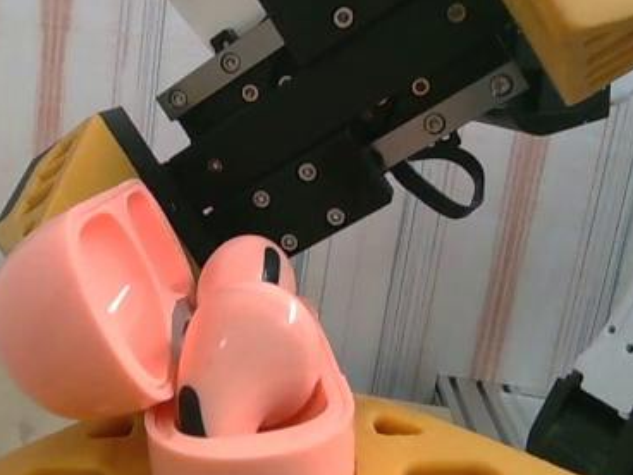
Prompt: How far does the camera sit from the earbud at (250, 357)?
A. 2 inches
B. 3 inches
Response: B

